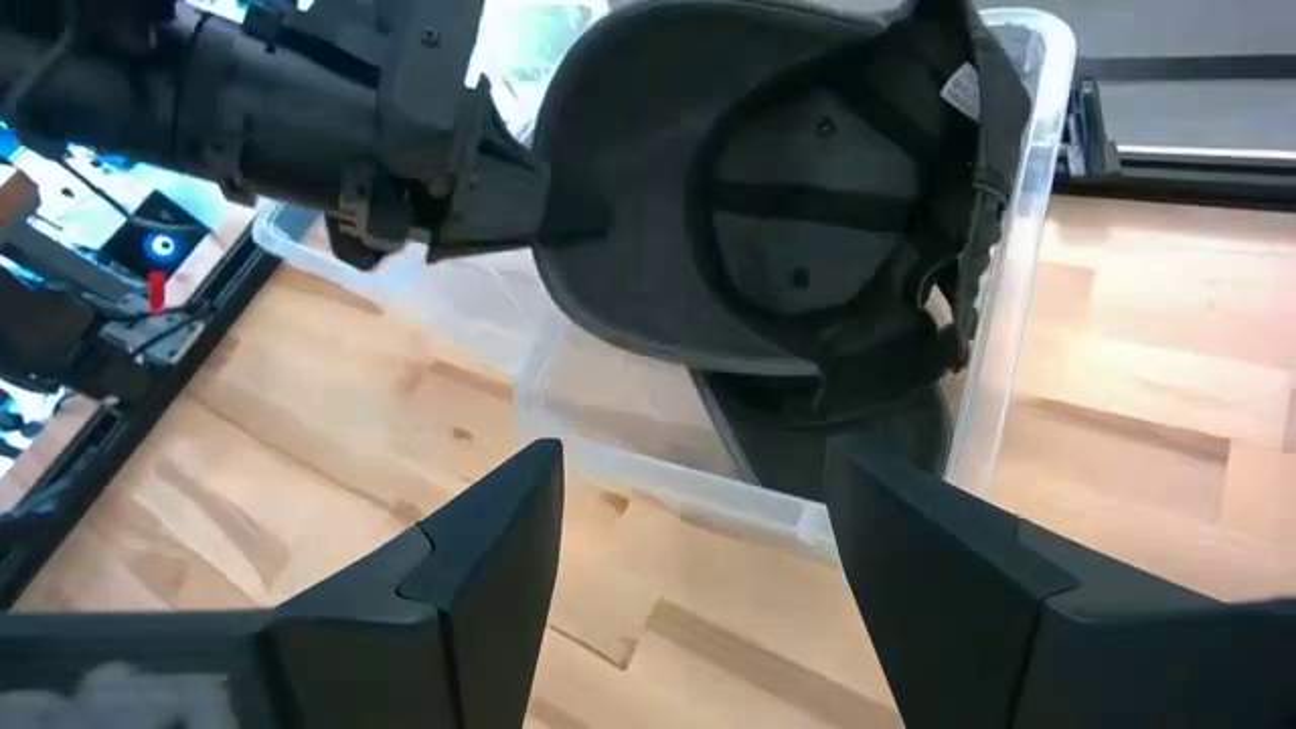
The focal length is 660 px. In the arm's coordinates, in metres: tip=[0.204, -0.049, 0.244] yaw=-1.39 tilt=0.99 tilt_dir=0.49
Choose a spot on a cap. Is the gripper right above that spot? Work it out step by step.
Cap: pixel (813, 205)
Spot straight below the gripper: (899, 676)
Error right in the image ≈ 0.012 m, ignoring height (the point only appears left of the landing spot because of the viewpoint)
Error up in the image ≈ 0.187 m
Image right, in the arm's axes = (cos(yaw), sin(yaw)) = (cos(-1.39), sin(-1.39)) = (0.180, -0.984)
Image up, in the arm's axes = (-sin(yaw), cos(yaw)) = (0.984, 0.180)
Move = error right × image right + error up × image up = 0.012 × (0.180, -0.984) + 0.187 × (0.984, 0.180) = (0.186, 0.022) m
Goal = tip + move = (0.204, -0.049) + (0.186, 0.022) = (0.390, -0.027) m
Distance to move = √(0.186² + 0.022²) = 0.187 m
Lined up (within 0.02 m)? 0.187 ≥ 0.02, so no
